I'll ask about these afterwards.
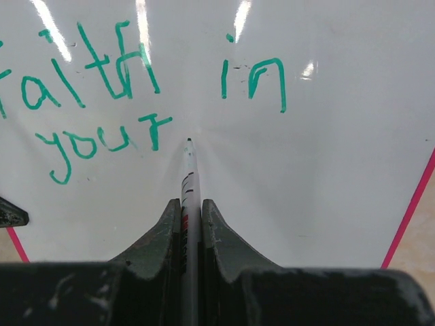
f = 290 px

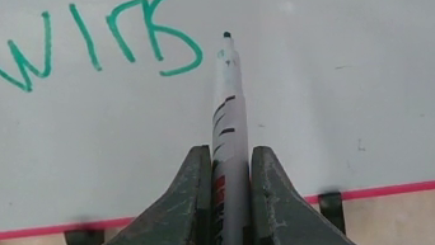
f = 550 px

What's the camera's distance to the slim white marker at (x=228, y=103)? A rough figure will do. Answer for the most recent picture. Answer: 0.16 m
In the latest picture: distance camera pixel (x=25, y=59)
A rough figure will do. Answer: 0.28 m
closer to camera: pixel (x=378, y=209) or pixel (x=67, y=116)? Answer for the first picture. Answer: Pixel (x=67, y=116)
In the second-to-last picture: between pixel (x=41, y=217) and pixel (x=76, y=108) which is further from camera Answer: Pixel (x=41, y=217)
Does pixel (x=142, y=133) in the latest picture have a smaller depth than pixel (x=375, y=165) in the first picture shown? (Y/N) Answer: N
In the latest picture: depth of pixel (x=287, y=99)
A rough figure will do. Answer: 0.28 m
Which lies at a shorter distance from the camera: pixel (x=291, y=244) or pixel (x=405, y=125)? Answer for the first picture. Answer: Pixel (x=405, y=125)
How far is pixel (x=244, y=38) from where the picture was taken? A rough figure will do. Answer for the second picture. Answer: 0.26 m
